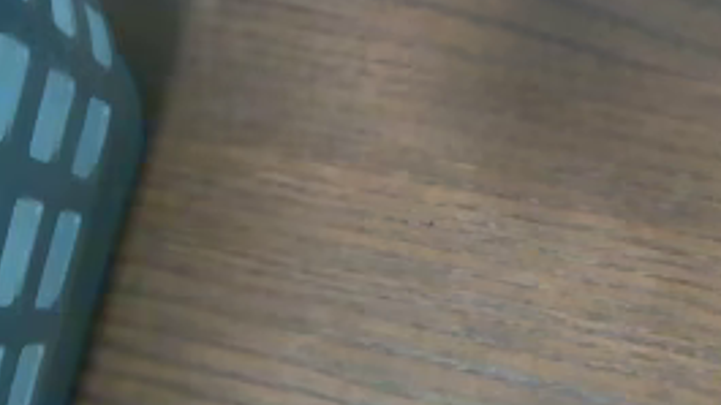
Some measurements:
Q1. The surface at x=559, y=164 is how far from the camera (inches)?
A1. 11

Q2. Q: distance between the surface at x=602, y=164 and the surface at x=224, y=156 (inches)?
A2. 5

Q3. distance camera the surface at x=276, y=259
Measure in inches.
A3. 12

